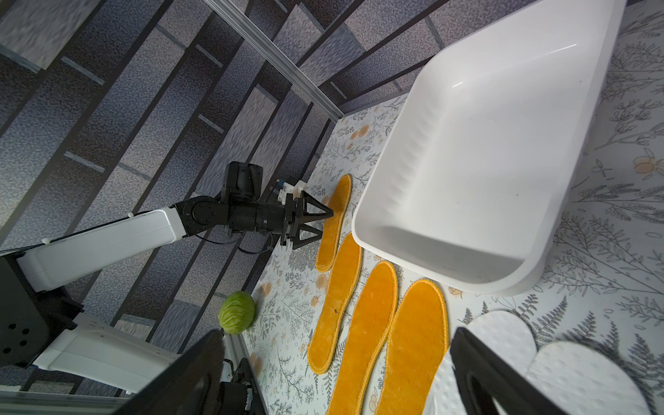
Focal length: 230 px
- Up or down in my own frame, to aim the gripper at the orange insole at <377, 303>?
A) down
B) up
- A
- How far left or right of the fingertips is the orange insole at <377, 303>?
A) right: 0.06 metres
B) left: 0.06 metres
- A
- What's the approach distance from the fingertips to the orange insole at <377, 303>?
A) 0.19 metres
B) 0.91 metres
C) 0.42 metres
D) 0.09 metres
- A
